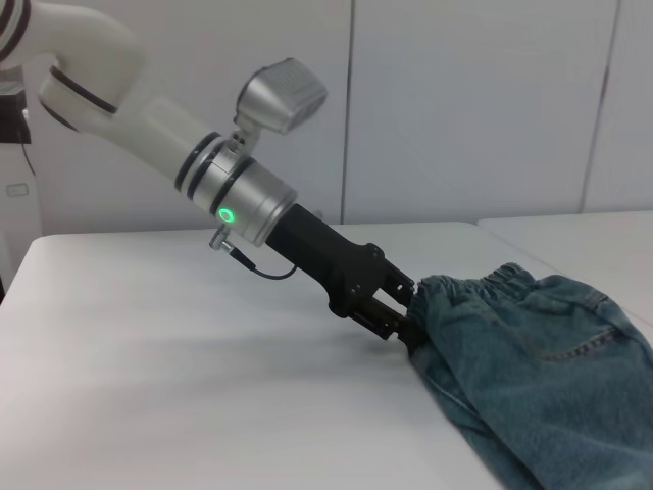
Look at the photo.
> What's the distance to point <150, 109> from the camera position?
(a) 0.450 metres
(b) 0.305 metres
a
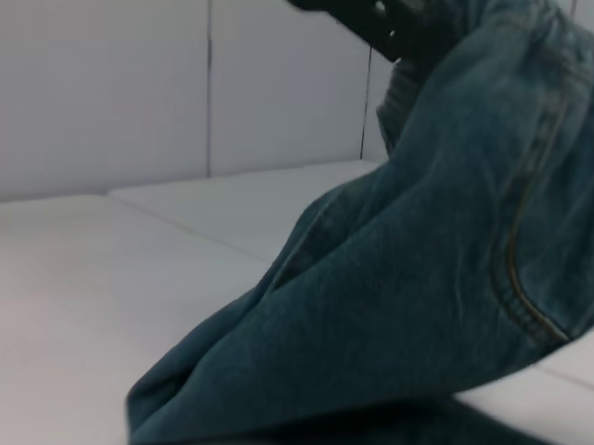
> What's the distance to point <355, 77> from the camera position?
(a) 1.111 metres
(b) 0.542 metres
a
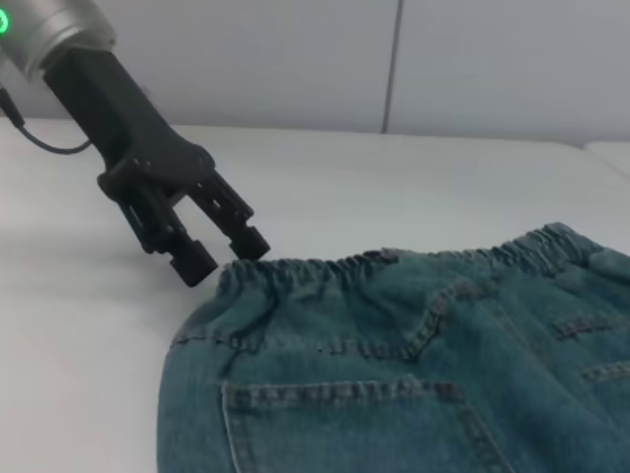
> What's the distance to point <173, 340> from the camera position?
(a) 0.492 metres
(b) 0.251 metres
a
